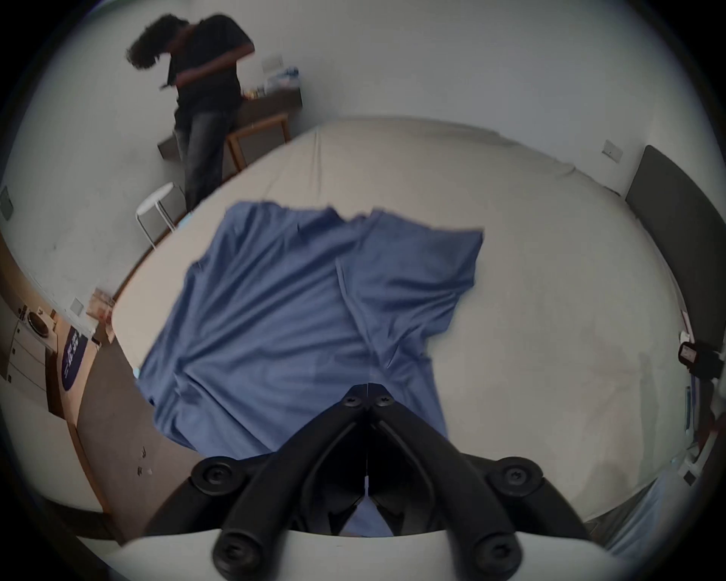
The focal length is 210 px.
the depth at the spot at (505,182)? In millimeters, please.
~424 mm.
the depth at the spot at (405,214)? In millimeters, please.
~339 mm.
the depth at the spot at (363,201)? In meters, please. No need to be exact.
~0.36 m.
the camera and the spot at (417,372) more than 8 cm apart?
Yes.
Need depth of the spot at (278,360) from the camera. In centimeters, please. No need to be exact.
~21 cm.
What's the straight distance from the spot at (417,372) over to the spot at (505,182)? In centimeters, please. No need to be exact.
~52 cm.
